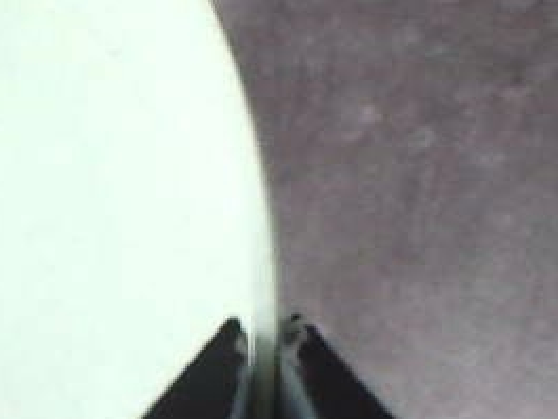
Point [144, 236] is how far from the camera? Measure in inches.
6.5

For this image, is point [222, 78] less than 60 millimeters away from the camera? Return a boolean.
False

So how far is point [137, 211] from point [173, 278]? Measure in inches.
0.5

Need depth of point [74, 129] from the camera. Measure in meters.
0.173

